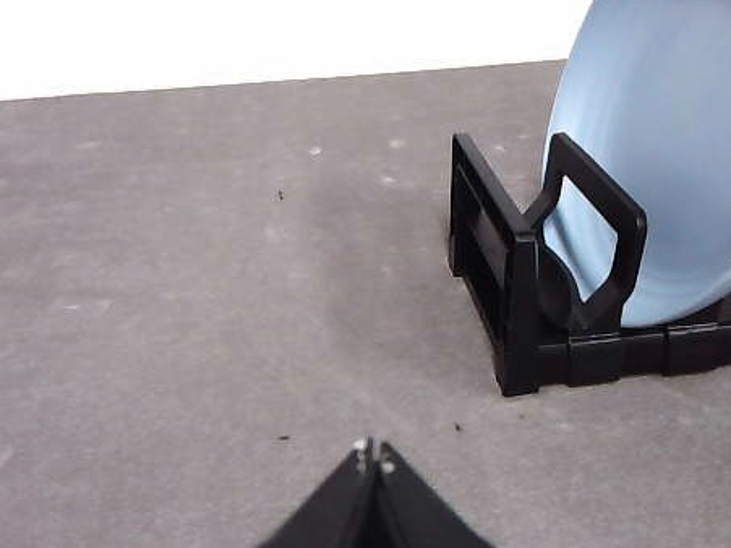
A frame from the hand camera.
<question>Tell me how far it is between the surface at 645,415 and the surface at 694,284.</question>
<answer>Around 0.058 metres</answer>
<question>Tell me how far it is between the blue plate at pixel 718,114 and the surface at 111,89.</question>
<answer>Around 0.584 metres</answer>
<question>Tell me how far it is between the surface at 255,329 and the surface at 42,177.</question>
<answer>Around 0.276 metres</answer>
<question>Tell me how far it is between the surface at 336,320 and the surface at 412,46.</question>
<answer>Around 0.449 metres</answer>
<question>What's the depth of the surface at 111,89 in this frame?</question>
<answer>Around 0.733 metres</answer>
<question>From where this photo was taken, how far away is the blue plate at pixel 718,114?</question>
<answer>Around 0.320 metres</answer>
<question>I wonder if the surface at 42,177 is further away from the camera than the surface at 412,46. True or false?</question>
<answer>False</answer>
